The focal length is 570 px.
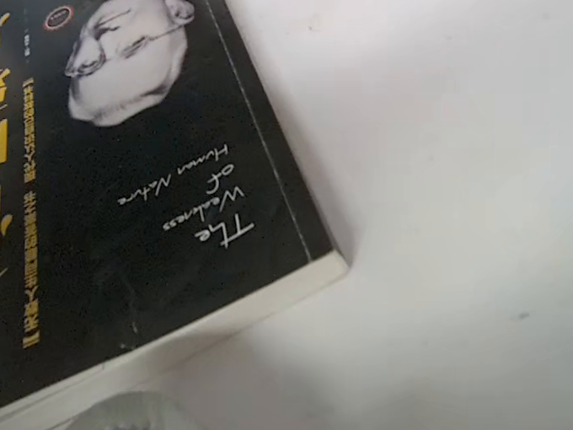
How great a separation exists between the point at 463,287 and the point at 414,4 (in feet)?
0.32

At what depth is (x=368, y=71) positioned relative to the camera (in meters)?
0.19

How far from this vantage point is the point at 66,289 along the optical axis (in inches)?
6.49

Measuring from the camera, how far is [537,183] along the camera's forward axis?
5.94 inches

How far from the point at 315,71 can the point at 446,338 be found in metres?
0.10

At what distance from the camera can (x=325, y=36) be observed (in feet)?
0.67

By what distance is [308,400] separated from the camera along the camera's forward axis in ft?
0.49

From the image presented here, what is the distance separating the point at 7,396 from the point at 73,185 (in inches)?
2.53

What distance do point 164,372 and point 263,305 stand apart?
34mm

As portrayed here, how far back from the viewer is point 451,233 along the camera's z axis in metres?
0.15

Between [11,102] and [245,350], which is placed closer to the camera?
[245,350]

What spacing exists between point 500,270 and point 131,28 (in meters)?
0.16

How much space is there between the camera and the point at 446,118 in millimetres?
169

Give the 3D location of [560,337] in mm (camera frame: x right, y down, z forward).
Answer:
(58, 24, 136)

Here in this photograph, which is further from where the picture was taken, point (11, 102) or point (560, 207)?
point (11, 102)

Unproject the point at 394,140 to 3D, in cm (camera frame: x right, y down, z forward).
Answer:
(3.1, -2.2, 17.2)

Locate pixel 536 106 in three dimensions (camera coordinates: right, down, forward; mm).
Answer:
(66, -28, 161)

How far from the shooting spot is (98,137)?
0.19 meters

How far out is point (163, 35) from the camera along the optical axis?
21.0 cm

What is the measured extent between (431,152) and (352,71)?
1.67 inches
